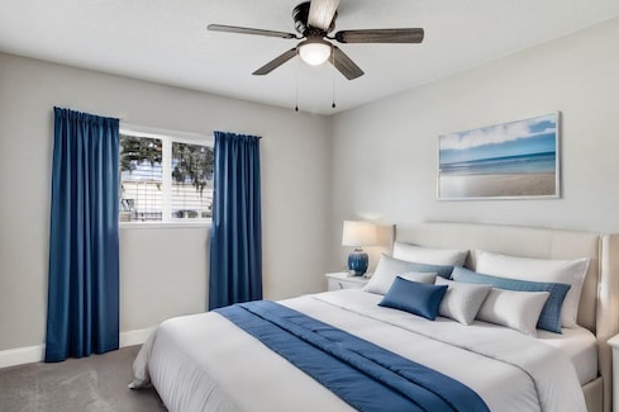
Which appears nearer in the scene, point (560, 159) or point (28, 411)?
point (28, 411)

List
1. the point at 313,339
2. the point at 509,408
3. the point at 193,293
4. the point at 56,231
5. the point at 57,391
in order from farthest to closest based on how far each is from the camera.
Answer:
the point at 193,293 > the point at 56,231 > the point at 57,391 > the point at 313,339 > the point at 509,408

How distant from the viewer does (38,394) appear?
8.91 ft

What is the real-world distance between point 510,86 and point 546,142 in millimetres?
563

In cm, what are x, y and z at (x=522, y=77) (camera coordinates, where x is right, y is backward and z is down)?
(168, -327, -100)

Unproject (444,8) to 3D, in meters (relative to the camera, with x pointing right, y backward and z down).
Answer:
(0.85, -2.62, -1.24)

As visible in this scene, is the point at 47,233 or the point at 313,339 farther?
the point at 47,233

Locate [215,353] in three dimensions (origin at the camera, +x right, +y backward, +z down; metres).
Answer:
(-0.52, -2.14, 0.81)

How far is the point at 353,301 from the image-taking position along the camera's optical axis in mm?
3178

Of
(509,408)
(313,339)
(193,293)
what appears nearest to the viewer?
(509,408)

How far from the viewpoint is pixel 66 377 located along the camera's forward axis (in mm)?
3020

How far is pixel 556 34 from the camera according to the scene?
9.84ft

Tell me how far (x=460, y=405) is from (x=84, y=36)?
3.36 meters

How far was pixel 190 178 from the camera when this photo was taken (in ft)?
14.2

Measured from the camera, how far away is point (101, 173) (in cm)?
361

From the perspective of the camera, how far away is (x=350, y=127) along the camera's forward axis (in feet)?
16.3

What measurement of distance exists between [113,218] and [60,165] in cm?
62

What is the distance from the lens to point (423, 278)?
3.06 meters

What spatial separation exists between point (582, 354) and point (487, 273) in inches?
31.8

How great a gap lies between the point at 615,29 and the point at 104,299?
4475mm

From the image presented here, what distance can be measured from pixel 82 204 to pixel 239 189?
154 cm

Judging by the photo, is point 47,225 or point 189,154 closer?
point 47,225

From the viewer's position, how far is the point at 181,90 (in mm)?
4152
